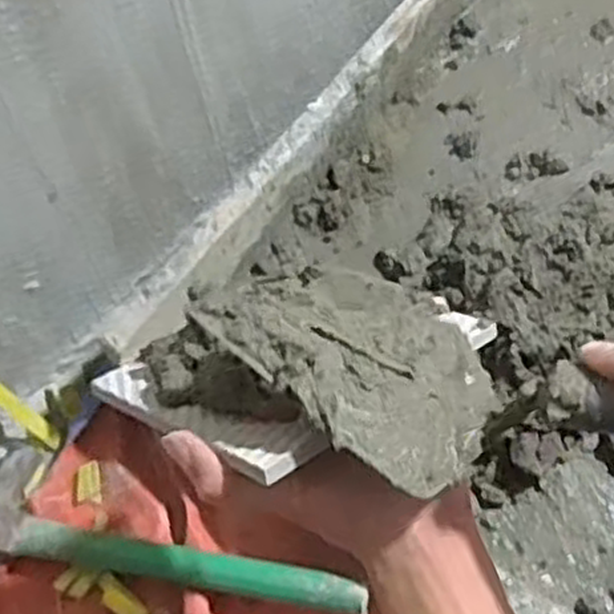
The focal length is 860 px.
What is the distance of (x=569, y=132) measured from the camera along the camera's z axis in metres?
0.814

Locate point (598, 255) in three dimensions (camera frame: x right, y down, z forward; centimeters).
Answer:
(23.8, -4.2, 67.2)

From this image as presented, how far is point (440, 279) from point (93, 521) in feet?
1.112

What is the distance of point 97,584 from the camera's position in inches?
28.14

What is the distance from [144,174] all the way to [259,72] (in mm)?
140

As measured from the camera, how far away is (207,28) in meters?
0.696

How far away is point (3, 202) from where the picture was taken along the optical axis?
639mm

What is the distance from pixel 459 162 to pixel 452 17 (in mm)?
173

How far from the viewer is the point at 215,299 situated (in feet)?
1.247

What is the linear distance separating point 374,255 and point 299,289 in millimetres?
341

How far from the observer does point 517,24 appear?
34.63 inches

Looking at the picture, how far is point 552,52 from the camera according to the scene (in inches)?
33.85

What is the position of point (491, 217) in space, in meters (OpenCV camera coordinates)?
(0.162, -0.079, 0.736)

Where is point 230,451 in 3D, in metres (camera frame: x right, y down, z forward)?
(-0.030, 0.060, 0.379)

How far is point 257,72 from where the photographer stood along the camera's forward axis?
0.775 m

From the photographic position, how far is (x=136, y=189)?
749 mm
